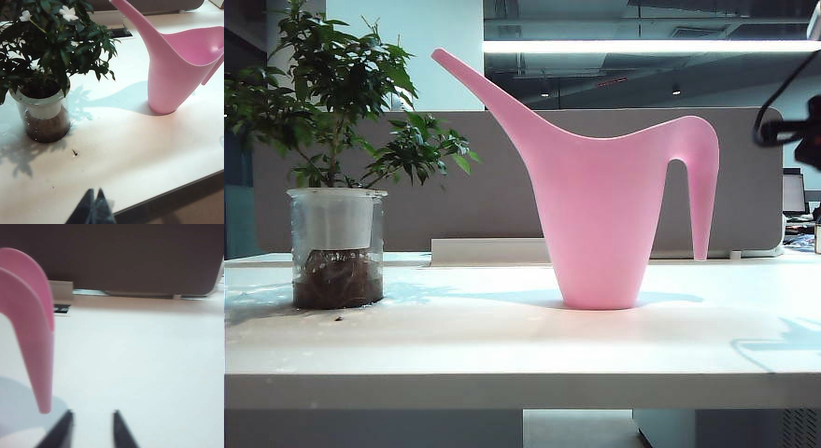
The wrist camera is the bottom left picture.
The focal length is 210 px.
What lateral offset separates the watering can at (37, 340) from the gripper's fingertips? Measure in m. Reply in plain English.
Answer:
0.058 meters to the left, approximately.
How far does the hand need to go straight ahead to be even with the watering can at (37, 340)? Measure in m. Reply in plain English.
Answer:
0.087 meters.
